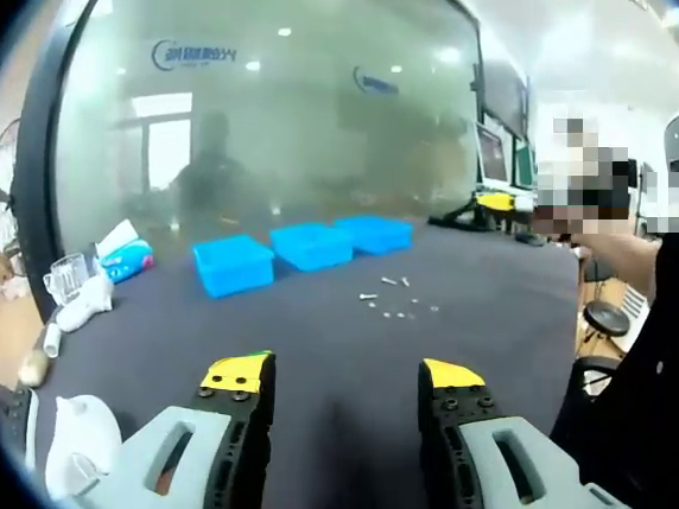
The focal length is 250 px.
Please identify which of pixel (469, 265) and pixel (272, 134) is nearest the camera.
Of pixel (272, 134) and pixel (469, 265), the one nearer the lens is pixel (469, 265).

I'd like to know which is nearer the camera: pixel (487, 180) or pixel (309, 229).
Comparing how far pixel (487, 180) and pixel (309, 229) are from the camera, the nearer is pixel (309, 229).

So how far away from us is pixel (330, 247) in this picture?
The range from the camera to pixel (330, 247) is 462 millimeters.

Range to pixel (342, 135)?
Seen from the camera, pixel (342, 135) lies at a depth of 746 millimeters.

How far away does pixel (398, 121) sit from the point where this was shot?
The photo places pixel (398, 121) at a depth of 863 millimeters.

